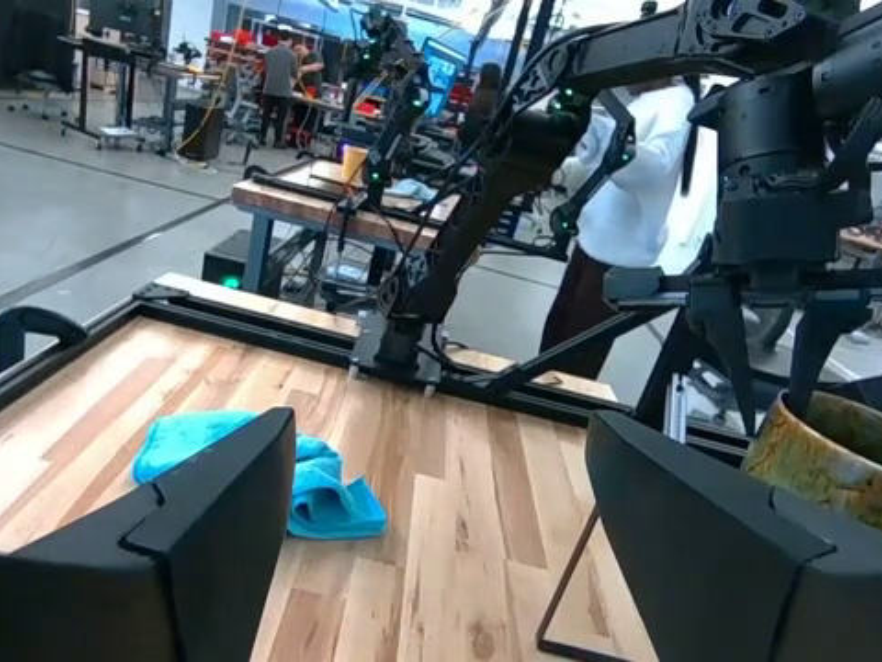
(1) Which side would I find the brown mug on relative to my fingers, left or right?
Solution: I'd say right.
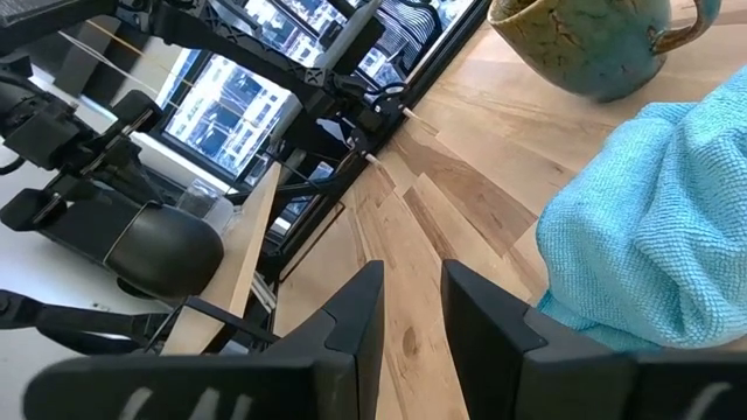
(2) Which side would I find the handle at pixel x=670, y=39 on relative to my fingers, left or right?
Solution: I'd say right.
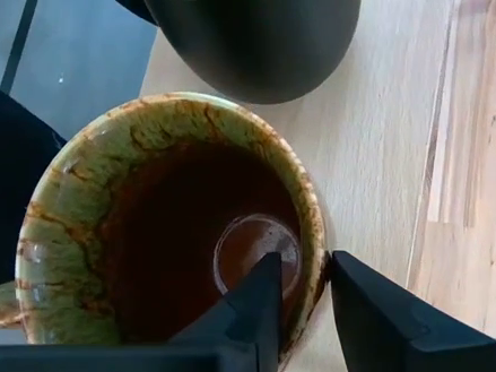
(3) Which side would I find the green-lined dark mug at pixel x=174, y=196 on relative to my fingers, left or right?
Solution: I'd say left.
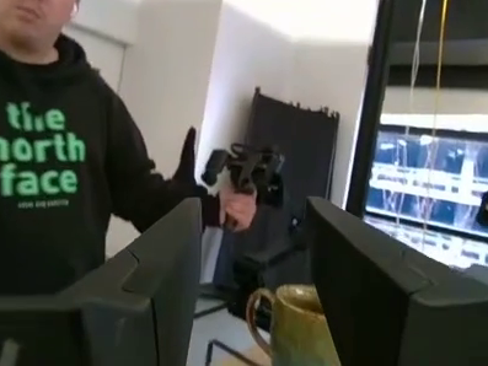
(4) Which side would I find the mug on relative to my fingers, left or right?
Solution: I'd say right.
